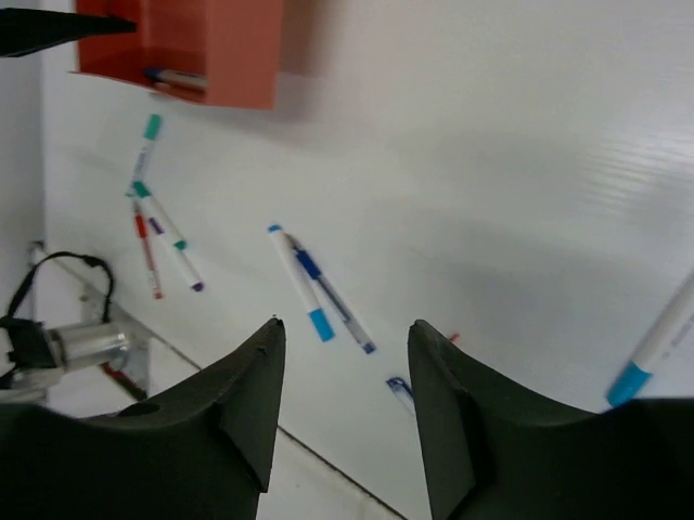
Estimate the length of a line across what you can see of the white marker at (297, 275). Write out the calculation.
Real span ≈ 12.2 cm
Edge pixels: (273, 226), (329, 340)
Span in pixels = √((329 - 273)² + (340 - 226)²) = 127 px
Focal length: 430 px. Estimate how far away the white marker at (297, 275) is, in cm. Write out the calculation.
Depth = focal length × real span / span in pixels = 430 × 12.2 / 127 = 41.3 cm
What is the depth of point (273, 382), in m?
0.121
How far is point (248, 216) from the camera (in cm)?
44.0
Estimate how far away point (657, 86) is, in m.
0.233
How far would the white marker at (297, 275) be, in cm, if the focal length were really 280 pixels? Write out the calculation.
Depth = focal length × real span / span in pixels = 280 × 12.2 / 127 = 26.9 cm
